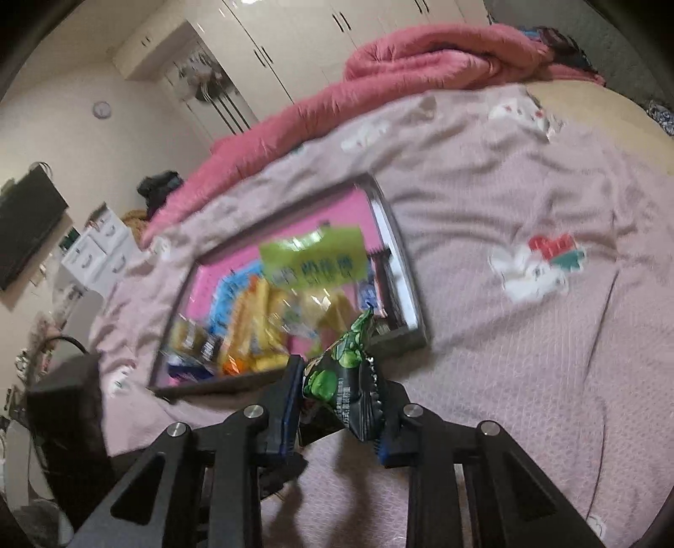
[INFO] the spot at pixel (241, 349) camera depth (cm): 20.1
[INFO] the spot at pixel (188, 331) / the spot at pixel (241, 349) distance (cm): 7.0
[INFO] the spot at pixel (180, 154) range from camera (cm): 225.8
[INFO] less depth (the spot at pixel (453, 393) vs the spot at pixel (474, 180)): spot at pixel (453, 393)
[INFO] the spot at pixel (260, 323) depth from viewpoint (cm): 20.6
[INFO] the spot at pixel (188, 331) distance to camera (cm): 22.4
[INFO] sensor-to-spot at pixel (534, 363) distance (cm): 11.3
